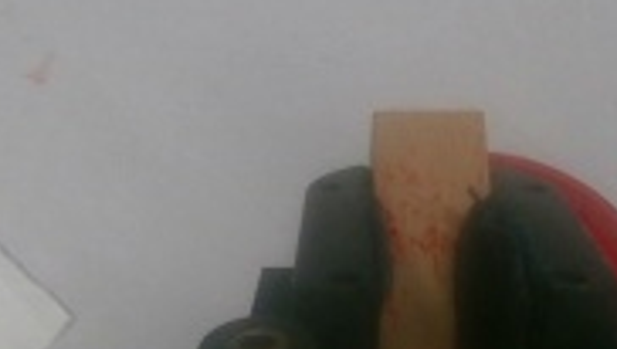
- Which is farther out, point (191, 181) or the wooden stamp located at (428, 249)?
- point (191, 181)
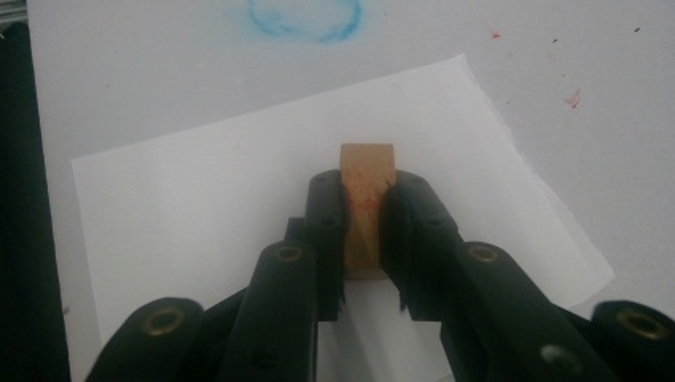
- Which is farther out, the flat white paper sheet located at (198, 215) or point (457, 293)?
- the flat white paper sheet located at (198, 215)
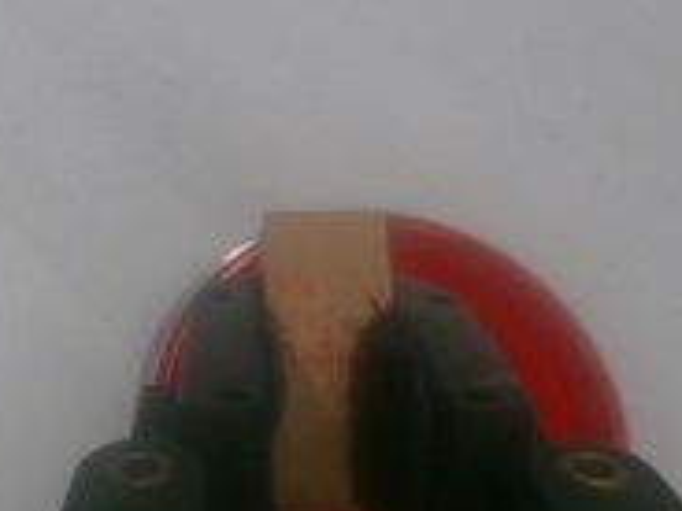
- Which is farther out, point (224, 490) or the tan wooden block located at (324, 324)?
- the tan wooden block located at (324, 324)
